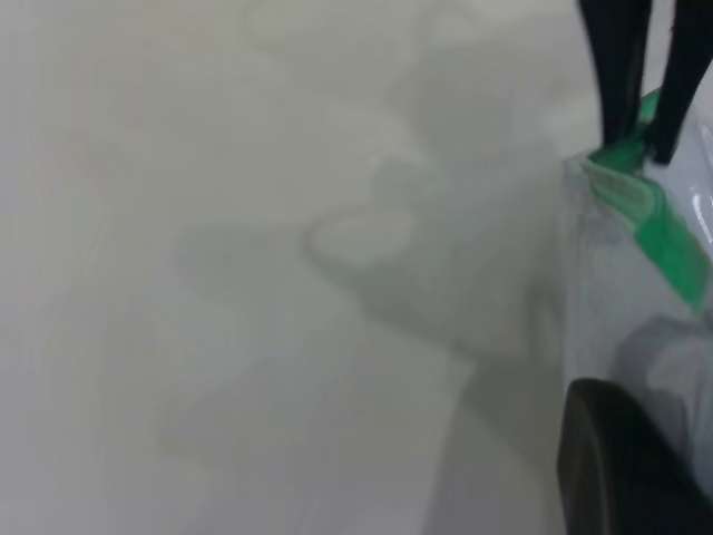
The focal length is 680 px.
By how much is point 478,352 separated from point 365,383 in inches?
2.13

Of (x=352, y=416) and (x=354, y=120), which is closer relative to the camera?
(x=352, y=416)

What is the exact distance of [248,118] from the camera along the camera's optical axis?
402mm

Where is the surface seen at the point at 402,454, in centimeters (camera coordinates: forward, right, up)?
(28.9, 1.6, -7.6)

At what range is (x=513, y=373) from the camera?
30.8 centimetres

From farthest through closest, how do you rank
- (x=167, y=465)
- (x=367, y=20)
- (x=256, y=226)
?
(x=367, y=20), (x=256, y=226), (x=167, y=465)

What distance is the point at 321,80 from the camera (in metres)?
0.418

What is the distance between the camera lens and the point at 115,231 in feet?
1.177

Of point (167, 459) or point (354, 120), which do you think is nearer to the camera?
point (167, 459)

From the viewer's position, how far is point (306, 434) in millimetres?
295

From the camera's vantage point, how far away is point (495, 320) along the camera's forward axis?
0.324 metres

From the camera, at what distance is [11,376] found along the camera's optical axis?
1.028 ft

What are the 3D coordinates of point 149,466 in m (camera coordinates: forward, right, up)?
(0.288, -0.090, -0.080)

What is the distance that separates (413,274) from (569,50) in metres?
0.192

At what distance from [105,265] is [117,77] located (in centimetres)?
14.2

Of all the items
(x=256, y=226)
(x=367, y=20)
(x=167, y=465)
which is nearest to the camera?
(x=167, y=465)

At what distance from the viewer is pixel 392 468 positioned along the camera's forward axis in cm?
28.5

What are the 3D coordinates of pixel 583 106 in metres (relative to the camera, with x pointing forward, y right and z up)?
(0.398, 0.127, 0.098)

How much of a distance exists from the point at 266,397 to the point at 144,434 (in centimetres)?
5.4

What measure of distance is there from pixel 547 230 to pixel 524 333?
0.206 feet

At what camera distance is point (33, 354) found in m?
0.319

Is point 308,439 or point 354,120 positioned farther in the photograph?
point 354,120

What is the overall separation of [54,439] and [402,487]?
150 millimetres
